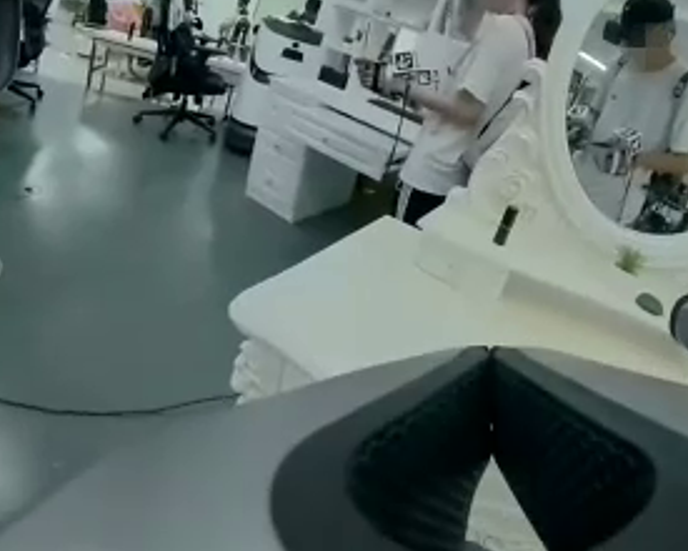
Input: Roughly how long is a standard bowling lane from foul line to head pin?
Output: About 18 metres (60 feet)
Input: For this image, determine the depth of the spot at pixel <333, 194>. Report lengths in m.
Output: 2.46
Input: Range to the table located at <359, 314>? Report lengths in m.
Output: 0.56
Input: Estimate, in the real 3D scene, the distance from the table located at <359, 314> to the spot at pixel <379, 159>. Report lengths in m.
Output: 1.12
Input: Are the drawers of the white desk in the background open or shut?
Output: The drawers in the white desk's pedestal appear to be shut.
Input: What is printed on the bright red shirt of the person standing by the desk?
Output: The shirt is white, not red
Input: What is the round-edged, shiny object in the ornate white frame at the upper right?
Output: A mirror
